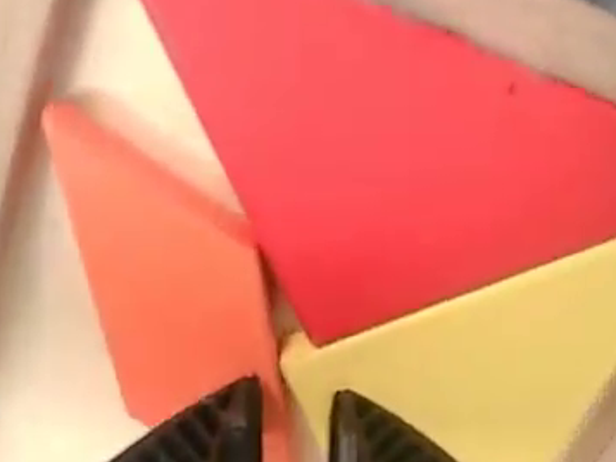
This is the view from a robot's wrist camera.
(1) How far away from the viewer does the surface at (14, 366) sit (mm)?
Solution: 127 mm.
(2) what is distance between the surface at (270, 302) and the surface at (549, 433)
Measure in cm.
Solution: 5 cm.
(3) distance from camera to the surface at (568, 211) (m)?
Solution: 0.11 m.
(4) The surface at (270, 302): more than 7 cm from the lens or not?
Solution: Yes.
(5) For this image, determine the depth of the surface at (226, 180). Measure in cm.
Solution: 11 cm.
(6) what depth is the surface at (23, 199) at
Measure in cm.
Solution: 11 cm.
